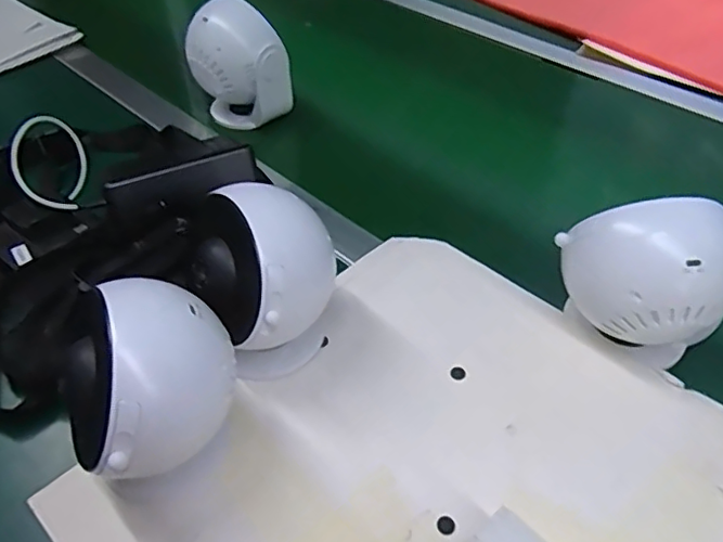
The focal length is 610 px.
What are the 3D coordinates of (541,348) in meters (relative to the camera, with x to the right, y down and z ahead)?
(0.129, 0.056, 0.433)

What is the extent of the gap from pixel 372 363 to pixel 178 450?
15.2 centimetres

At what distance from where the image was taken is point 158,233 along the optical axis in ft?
1.608

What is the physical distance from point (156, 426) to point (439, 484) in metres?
0.171

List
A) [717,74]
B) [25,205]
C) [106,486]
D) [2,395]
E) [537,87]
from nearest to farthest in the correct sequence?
[106,486], [2,395], [25,205], [717,74], [537,87]

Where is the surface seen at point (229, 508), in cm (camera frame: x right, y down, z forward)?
(-7.7, 13.9, 35.4)

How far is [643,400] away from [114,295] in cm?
33.2

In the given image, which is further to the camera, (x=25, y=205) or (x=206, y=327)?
(x=25, y=205)

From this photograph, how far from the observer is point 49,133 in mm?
625

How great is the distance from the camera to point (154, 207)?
1.643 ft

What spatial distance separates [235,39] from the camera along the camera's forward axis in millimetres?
598

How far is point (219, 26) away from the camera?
600 mm

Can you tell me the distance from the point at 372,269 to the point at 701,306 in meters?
0.239

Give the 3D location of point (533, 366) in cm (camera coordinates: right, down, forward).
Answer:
(12.1, 6.7, 42.3)

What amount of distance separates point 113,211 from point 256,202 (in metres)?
0.179

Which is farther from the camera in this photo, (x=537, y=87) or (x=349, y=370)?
(x=537, y=87)

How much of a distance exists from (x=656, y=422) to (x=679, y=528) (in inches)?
2.55

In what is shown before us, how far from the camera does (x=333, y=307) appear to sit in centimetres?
46.4

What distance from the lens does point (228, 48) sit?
60.1 cm

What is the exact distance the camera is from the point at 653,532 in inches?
13.35

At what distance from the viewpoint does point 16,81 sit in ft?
2.473

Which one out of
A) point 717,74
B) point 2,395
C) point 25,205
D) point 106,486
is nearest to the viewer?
point 106,486

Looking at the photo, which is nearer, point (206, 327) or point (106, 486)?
point (206, 327)
